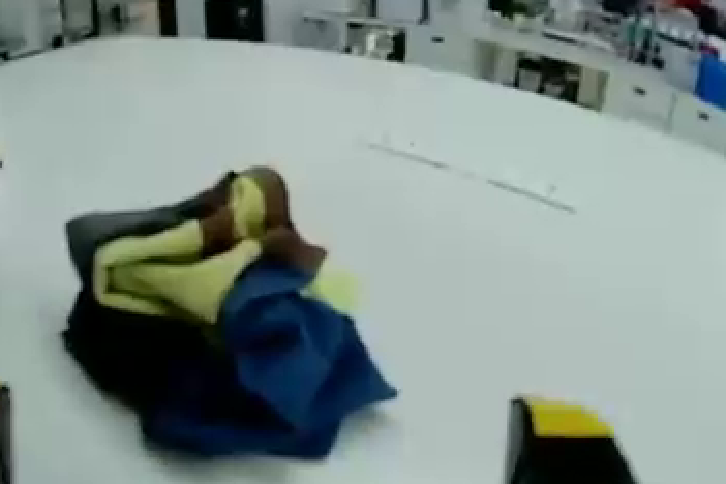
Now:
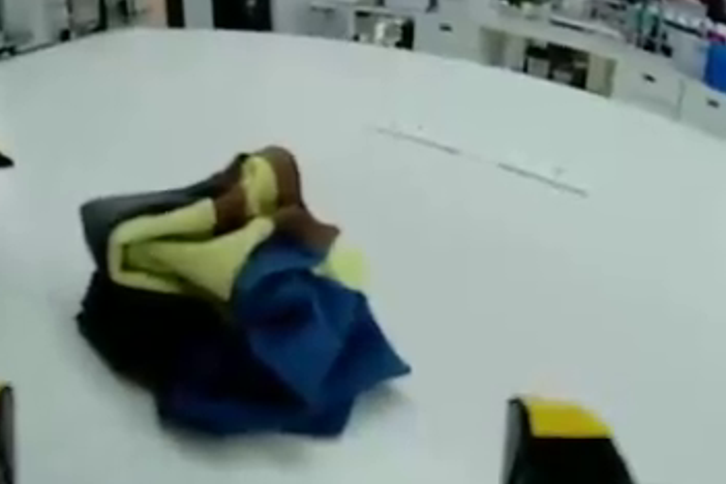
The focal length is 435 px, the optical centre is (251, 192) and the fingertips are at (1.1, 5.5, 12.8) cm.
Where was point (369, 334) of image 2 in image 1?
[356, 356]
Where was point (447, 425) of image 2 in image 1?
[437, 444]
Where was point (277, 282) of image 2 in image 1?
[264, 306]
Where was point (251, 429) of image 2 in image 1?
[237, 451]
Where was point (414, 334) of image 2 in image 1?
[403, 350]
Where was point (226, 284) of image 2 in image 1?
[212, 307]
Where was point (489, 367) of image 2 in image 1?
[479, 387]
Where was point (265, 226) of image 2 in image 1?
[253, 249]
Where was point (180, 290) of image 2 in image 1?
[166, 313]
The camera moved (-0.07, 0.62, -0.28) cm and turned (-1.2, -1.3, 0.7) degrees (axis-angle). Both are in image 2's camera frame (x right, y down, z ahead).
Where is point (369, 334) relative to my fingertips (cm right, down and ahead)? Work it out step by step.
In image 1: (356, 356)
Lens distortion: too large to triangulate
Depth by eye ≈ 21.2 cm
Right of the camera ≈ 6.1 cm
Down from the camera ≈ 7.3 cm
Offset = (right, down, depth) - fingertips = (6.1, 7.3, 21.2) - (1.1, 5.5, 12.8) = (5.0, 1.8, 8.4) cm
Between the fingers? no
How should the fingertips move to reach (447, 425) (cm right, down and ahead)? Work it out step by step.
In image 1: (437, 444)
Lens distortion: too large to triangulate
Depth by eye ≈ 18.7 cm
Right of the camera ≈ 10.2 cm
Down from the camera ≈ 12.1 cm
Offset = (right, down, depth) - fingertips = (10.2, 12.1, 18.7) - (1.1, 5.5, 12.8) = (9.1, 6.6, 5.9) cm
Between the fingers? no
